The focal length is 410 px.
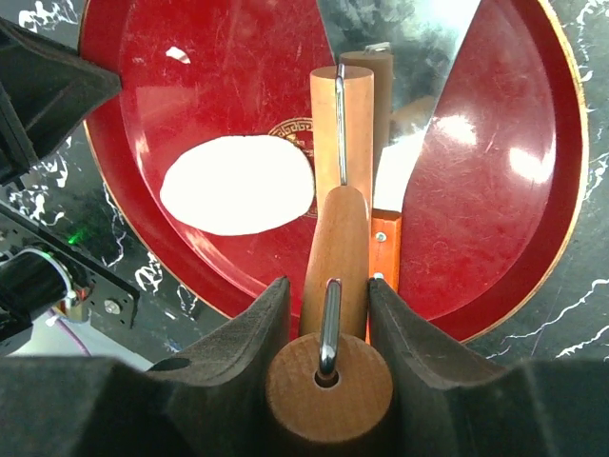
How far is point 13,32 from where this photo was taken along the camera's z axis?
199 mm

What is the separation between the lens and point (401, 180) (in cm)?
25.3

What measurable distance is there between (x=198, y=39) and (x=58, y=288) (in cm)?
31.6

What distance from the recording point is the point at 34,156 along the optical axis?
228 millimetres

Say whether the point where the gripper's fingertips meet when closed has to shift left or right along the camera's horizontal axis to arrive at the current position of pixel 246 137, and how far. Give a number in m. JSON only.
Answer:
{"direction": "left", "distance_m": 0.041}

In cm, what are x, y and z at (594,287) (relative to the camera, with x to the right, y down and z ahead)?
(17.8, 3.6, 23.7)

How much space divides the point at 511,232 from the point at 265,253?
18.2 centimetres

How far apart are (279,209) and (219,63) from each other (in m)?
0.103

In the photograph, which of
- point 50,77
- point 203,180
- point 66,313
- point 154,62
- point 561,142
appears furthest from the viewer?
point 66,313

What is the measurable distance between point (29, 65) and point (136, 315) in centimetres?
31.1

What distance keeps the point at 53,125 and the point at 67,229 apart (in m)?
0.217

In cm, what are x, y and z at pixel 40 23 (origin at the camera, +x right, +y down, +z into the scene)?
(-18.5, -14.5, 30.4)

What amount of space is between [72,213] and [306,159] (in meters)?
0.264

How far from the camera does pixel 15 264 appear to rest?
427 mm

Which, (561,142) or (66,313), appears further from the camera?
(66,313)

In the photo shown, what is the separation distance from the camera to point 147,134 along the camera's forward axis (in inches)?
12.39

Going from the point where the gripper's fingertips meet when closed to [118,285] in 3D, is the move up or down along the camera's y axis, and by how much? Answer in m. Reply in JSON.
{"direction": "down", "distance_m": 0.039}

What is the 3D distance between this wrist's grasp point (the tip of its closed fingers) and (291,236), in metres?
0.164

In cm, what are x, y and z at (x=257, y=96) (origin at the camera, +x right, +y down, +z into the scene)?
(-2.9, -8.3, 26.4)

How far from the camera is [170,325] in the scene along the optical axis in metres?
0.449

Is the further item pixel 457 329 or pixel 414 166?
pixel 457 329

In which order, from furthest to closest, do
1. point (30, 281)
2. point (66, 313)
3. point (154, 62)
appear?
point (66, 313) > point (30, 281) > point (154, 62)

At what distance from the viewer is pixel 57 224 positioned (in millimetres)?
432

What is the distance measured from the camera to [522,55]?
0.192 m

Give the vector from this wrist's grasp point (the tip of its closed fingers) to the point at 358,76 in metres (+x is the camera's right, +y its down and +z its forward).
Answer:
(0.022, -0.091, 0.046)

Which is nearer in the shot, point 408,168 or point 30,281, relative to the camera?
point 408,168

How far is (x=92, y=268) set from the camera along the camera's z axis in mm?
444
